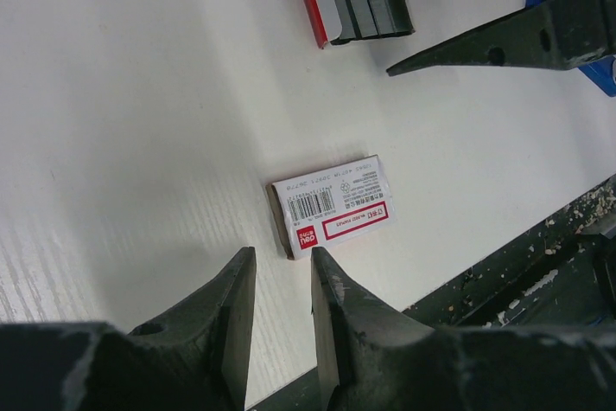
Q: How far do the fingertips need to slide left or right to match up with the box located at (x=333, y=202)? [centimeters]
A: It comes to 2.6 centimeters to the right.
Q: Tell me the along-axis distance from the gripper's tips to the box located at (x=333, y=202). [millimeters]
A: Something like 44 millimeters.
